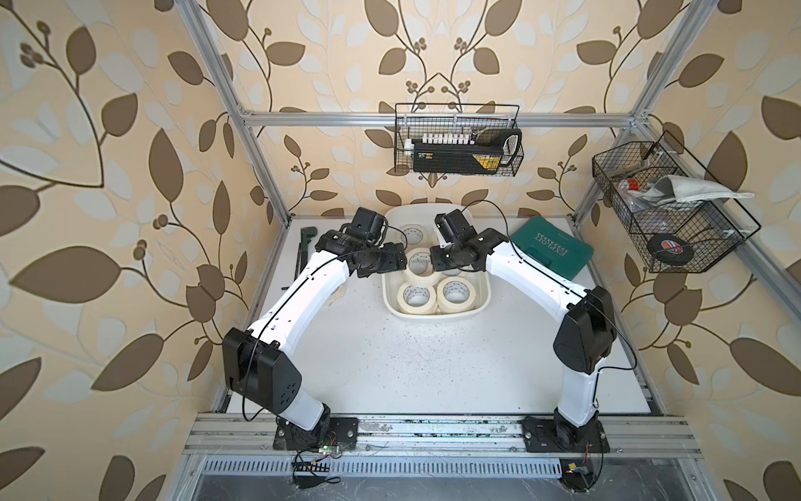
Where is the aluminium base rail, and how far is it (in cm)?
(228, 431), 76.9 cm
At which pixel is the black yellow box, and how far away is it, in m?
(487, 153), 0.847 m
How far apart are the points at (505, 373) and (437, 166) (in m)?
0.613
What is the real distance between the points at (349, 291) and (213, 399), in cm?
47.3
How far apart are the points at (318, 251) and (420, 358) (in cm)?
49.7
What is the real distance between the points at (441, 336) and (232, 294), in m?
0.646
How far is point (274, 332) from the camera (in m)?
0.445
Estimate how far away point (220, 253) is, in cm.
87.2
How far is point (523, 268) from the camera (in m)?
0.572
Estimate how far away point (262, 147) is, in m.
1.035
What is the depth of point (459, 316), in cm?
87.5
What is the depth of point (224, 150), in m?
0.904
